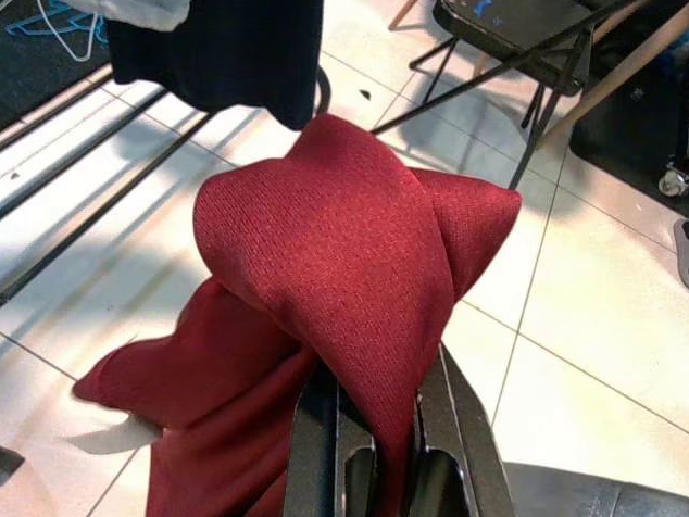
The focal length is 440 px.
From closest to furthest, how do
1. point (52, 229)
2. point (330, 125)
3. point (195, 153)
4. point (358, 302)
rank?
point (358, 302) < point (330, 125) < point (52, 229) < point (195, 153)

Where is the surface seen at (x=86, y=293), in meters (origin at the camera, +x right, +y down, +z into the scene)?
(-0.466, 0.064, 0.792)

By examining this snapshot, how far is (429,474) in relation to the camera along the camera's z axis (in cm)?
6.5

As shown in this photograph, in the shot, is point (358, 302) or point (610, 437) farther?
point (610, 437)

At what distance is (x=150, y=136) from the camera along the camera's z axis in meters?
1.011

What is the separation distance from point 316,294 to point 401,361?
17 millimetres

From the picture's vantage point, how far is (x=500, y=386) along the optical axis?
35.37 inches

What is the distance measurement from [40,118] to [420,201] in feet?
3.675

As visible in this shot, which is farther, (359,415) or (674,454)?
(674,454)

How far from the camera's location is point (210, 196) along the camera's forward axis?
0.082 m

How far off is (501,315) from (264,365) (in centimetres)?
96.7

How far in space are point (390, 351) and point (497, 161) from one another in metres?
1.338

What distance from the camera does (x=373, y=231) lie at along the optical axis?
73 mm

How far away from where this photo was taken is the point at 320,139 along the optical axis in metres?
0.094

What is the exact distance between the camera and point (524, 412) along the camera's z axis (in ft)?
2.885

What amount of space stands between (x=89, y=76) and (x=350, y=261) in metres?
1.220

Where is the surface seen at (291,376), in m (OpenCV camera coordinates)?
(-0.012, 0.028, 0.103)

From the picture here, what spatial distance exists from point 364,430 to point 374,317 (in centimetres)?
1.7

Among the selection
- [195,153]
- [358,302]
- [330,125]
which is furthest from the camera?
[195,153]

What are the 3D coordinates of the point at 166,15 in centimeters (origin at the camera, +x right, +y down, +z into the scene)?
(-17.7, -24.2, 43.4)

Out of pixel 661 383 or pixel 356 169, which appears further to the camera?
pixel 661 383

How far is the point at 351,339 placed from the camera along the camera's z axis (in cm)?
6.7

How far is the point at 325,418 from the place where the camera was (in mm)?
68
